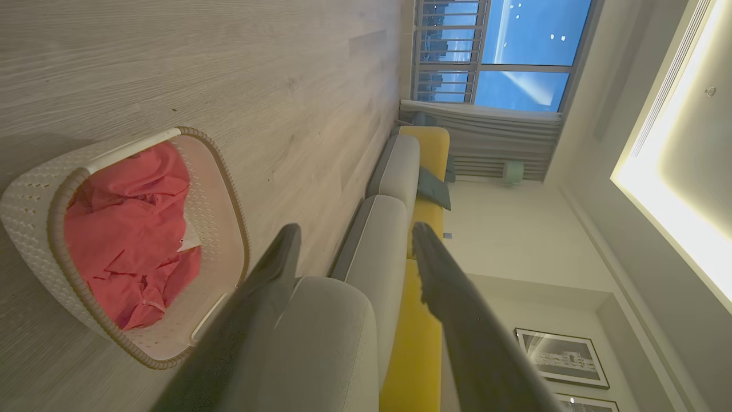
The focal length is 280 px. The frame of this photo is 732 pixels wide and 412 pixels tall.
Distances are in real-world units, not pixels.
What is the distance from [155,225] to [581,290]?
3392 mm

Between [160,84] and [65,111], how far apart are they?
6.25 inches

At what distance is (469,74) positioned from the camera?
399.5 centimetres

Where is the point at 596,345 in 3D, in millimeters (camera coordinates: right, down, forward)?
(2167, 1373, 2486)

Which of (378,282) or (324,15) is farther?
(378,282)

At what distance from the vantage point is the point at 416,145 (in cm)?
292.3

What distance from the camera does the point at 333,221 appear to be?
1488 mm

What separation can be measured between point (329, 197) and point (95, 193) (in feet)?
3.547

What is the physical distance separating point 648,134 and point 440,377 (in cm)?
352.7

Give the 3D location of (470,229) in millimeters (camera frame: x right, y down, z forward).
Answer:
(1253, 365, 3271)

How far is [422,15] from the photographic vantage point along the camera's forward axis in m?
3.638

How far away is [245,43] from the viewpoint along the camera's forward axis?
677mm

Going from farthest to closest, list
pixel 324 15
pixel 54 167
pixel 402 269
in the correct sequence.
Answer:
pixel 402 269
pixel 324 15
pixel 54 167

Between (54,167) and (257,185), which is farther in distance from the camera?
(257,185)

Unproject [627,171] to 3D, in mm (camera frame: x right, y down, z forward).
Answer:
(3039, -303, 3099)

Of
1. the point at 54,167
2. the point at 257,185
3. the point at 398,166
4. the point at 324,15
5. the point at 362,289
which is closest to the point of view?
the point at 54,167

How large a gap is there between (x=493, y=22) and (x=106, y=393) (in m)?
4.739

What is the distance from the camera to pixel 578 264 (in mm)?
2862

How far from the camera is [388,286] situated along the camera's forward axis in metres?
1.390

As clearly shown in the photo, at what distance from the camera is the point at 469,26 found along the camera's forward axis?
3667mm

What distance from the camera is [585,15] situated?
3.476 meters

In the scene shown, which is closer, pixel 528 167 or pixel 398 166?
pixel 398 166

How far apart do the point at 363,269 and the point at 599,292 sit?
8.436 ft
